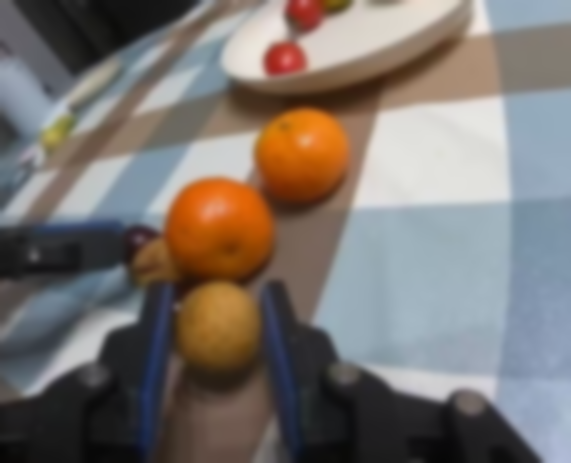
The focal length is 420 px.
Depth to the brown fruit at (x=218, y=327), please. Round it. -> 12 centimeters
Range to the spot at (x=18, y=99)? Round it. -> 97 centimeters
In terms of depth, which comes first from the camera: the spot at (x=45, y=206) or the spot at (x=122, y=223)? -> The spot at (x=122, y=223)
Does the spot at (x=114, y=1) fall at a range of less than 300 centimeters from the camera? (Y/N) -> Y
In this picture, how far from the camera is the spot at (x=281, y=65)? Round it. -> 24 centimeters
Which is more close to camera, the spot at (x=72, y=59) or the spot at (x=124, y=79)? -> The spot at (x=124, y=79)
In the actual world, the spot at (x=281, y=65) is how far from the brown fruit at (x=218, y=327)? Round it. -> 18 centimeters
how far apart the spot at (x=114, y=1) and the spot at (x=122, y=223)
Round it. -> 238 centimeters
